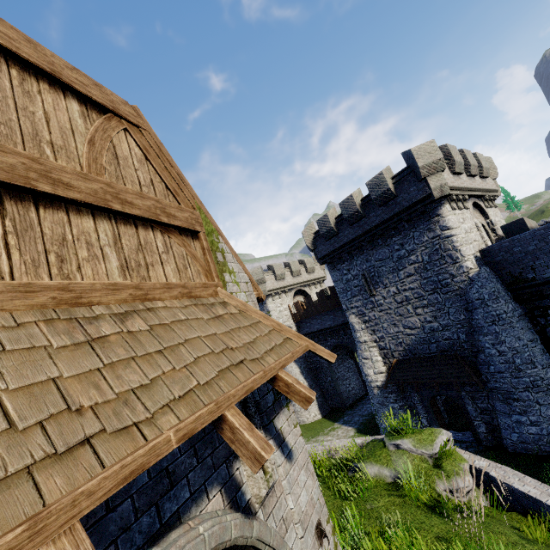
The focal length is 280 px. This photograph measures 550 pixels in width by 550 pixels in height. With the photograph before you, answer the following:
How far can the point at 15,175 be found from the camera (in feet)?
7.62

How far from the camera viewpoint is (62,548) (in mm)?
1173

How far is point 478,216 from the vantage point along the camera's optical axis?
19062 millimetres

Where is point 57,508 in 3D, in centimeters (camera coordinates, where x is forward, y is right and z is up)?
(119, -94, -101)

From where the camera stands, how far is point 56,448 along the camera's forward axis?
1.41 metres

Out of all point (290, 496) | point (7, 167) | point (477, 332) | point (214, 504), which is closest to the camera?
point (7, 167)

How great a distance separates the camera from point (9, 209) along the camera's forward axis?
7.48ft

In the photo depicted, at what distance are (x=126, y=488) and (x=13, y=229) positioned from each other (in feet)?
7.50

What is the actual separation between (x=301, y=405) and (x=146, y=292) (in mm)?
2226

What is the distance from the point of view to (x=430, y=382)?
17.8m

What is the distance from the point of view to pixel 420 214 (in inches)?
653

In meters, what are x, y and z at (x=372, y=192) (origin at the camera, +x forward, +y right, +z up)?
(17.70, 6.28, 5.34)

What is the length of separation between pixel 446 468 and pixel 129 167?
10.1m

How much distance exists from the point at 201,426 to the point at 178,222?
2.89 meters

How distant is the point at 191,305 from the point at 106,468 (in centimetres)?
216

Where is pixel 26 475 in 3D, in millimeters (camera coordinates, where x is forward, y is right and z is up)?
(1280, -1158, -934)

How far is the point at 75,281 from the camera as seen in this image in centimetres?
243

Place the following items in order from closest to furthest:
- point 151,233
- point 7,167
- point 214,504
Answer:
point 7,167
point 214,504
point 151,233

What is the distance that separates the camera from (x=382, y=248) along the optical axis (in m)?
18.9

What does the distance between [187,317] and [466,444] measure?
67.1 feet

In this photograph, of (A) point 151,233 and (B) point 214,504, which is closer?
(B) point 214,504

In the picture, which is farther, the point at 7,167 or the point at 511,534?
the point at 511,534

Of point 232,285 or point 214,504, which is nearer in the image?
point 214,504
